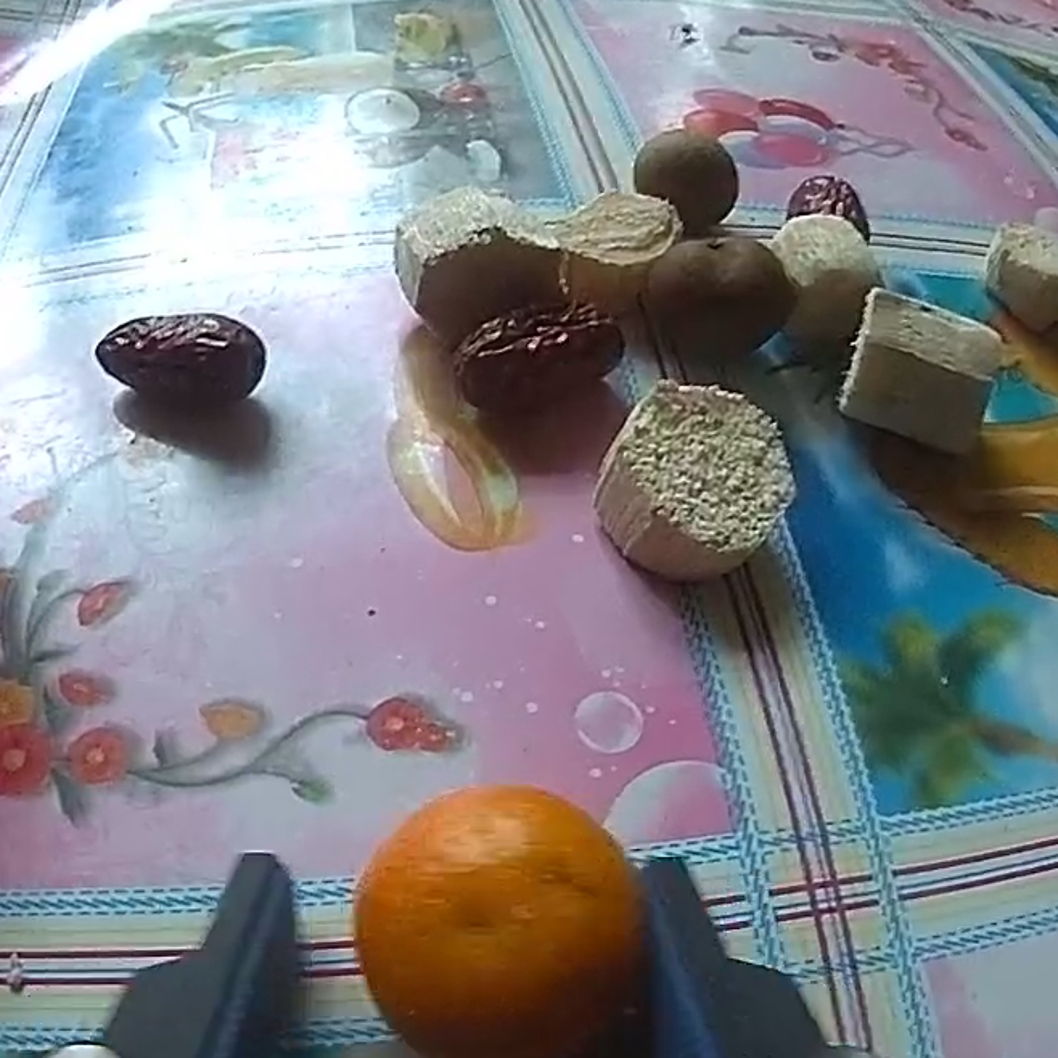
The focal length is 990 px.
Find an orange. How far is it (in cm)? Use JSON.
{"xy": [500, 939], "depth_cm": 10.0}
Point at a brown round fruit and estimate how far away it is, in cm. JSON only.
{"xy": [688, 171], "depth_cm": 18.7}
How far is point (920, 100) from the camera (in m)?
0.245
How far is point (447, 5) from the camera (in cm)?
26.0
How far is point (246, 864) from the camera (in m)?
0.118
